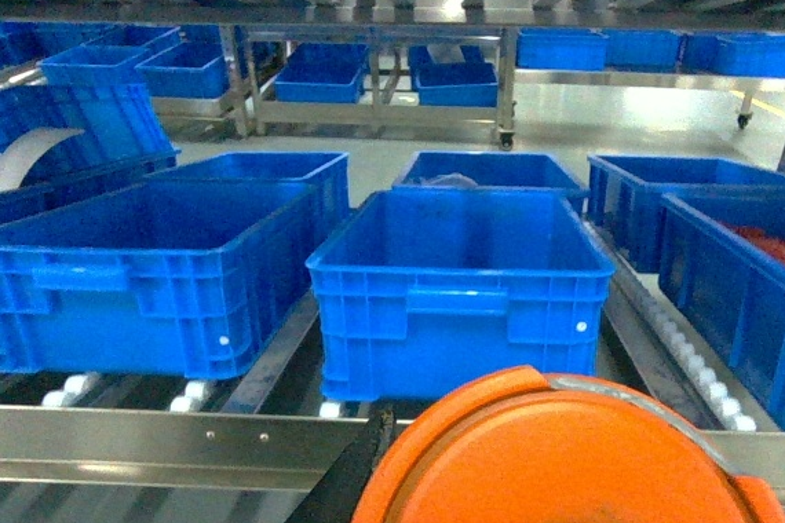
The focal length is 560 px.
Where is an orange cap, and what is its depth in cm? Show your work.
Position in the image: (573, 509)
Opposite edges: (364, 492), (774, 492)
Span in pixels = 774 - 364 = 410 px
Real span ≈ 4.9 cm
Distance = focal length × real span / span in pixels = 560 × 4.9 / 410 = 6.7 cm
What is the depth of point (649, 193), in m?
1.00
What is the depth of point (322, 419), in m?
0.58
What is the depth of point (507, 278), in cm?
56.8
